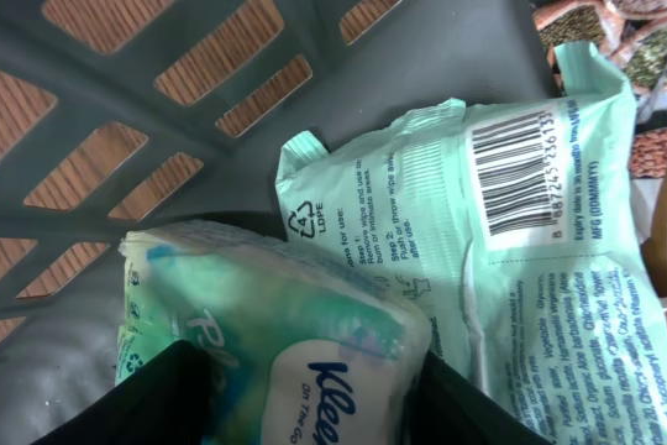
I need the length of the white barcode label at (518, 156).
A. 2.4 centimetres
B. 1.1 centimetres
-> A
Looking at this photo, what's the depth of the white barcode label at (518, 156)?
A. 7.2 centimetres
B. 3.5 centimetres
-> A
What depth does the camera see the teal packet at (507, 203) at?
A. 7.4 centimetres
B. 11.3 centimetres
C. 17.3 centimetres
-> A
